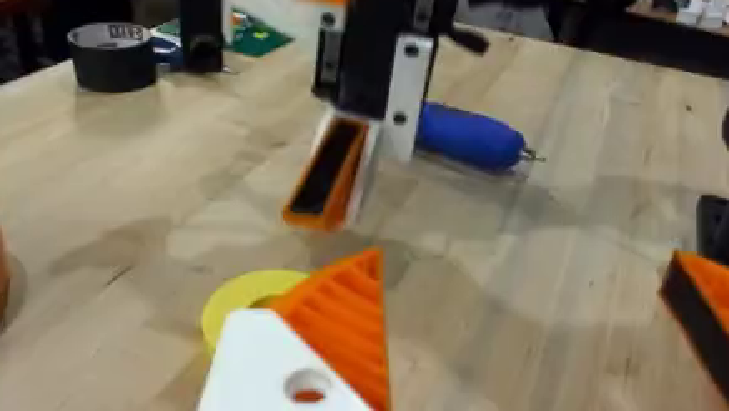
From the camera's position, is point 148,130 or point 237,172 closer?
point 237,172

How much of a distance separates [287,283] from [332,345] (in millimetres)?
254

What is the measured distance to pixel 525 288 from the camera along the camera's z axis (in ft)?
1.45

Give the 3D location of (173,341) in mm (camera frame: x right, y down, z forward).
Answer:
(-117, 84, 373)

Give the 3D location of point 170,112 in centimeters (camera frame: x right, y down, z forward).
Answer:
(-19.9, -9.5, 63.8)

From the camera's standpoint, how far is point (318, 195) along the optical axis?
0.36 meters

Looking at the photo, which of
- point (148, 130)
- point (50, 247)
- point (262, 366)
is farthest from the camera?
point (148, 130)

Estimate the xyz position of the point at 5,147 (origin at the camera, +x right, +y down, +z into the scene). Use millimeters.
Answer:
(-319, -51, 555)

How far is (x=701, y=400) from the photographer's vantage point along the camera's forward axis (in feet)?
1.20

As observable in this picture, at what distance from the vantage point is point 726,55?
1708mm

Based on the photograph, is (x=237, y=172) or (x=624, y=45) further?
(x=624, y=45)

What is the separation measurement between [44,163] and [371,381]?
488mm

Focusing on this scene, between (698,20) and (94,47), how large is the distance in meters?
1.57

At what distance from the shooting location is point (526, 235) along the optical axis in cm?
49.8

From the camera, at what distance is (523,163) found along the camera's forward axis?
1.985ft

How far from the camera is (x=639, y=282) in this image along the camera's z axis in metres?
0.46

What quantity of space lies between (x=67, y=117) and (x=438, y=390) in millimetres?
464

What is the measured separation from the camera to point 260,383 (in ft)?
0.43

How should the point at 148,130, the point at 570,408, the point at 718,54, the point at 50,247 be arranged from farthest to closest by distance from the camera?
the point at 718,54
the point at 148,130
the point at 50,247
the point at 570,408

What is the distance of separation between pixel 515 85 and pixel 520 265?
15.09 inches

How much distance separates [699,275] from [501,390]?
0.667ft

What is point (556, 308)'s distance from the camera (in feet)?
1.39

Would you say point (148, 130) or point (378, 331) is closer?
point (378, 331)
